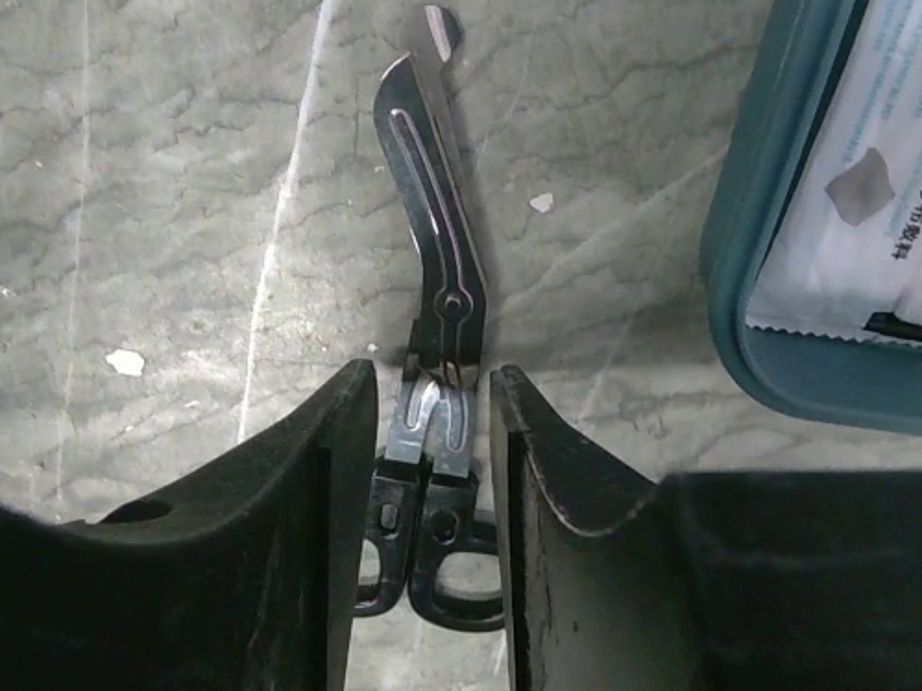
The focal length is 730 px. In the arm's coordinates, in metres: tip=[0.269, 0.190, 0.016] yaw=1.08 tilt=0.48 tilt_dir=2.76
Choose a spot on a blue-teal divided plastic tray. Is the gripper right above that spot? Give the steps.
Blue-teal divided plastic tray: pixel (847, 383)
Going straight down, the gripper lands at: (448, 358)
Gap right in the image ≈ 0.075 m
Gap up in the image ≈ 0.005 m, ignoring height (the point only appears below the landing spot because of the viewpoint)
Image right, in the arm's axes = (cos(yaw), sin(yaw)) = (cos(1.08), sin(1.08)) = (0.471, 0.882)
Image up, in the arm's axes = (-sin(yaw), cos(yaw)) = (-0.882, 0.471)
Move = gap right × image right + gap up × image up = 0.075 × (0.471, 0.882) + 0.005 × (-0.882, 0.471) = (0.031, 0.069) m
New position = tip + move = (0.269, 0.190) + (0.031, 0.069) = (0.300, 0.259) m
Distance to move = √(0.031² + 0.069²) = 0.076 m
Lined up (within 0.02 m)? 0.076 ≥ 0.02, so no
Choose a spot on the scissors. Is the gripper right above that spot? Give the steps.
Scissors: pixel (424, 521)
Going straight down, the gripper lands at: (448, 358)
Gap right in the image ≈ -0.006 m
Gap up in the image ≈ -0.044 m
Image right, in the arm's axes = (cos(yaw), sin(yaw)) = (cos(1.08), sin(1.08)) = (0.471, 0.882)
Image up, in the arm's axes = (-sin(yaw), cos(yaw)) = (-0.882, 0.471)
Move = gap right × image right + gap up × image up = -0.006 × (0.471, 0.882) + (-0.044) × (-0.882, 0.471) = (0.036, -0.026) m
New position = tip + move = (0.269, 0.190) + (0.036, -0.026) = (0.305, 0.164) m
Distance to move = √(0.036² + (-0.026)²) = 0.044 m
Lined up (within 0.02 m)? 0.044 ≥ 0.02, so no
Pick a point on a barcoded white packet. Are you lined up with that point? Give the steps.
Barcoded white packet: pixel (909, 230)
Going straight down, the gripper lands at: (448, 358)
Gap right in the image ≈ 0.088 m
Gap up in the image ≈ 0.031 m
Image right, in the arm's axes = (cos(yaw), sin(yaw)) = (cos(1.08), sin(1.08)) = (0.471, 0.882)
Image up, in the arm's axes = (-sin(yaw), cos(yaw)) = (-0.882, 0.471)
Move = gap right × image right + gap up × image up = 0.088 × (0.471, 0.882) + 0.031 × (-0.882, 0.471) = (0.014, 0.092) m
New position = tip + move = (0.269, 0.190) + (0.014, 0.092) = (0.283, 0.282) m
Distance to move = √(0.014² + 0.092²) = 0.093 m
Lined up (within 0.02 m)? 0.093 ≥ 0.02, so no
